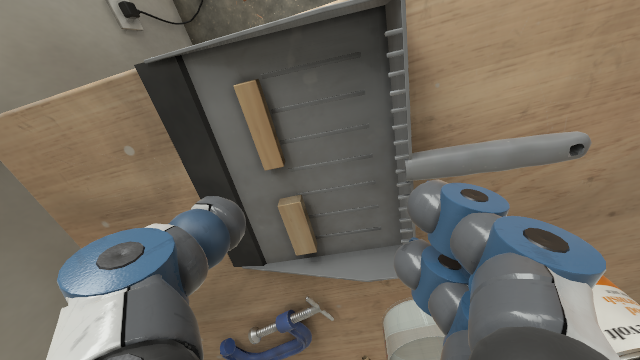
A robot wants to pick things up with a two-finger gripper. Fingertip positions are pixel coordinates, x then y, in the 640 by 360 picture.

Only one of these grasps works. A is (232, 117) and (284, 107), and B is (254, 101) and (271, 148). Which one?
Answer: A

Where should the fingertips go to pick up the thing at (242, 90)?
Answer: [[241, 131], [285, 120]]

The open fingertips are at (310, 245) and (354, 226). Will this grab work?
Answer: No

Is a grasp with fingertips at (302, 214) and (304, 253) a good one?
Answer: No

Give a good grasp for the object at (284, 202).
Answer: [[279, 227], [320, 220]]

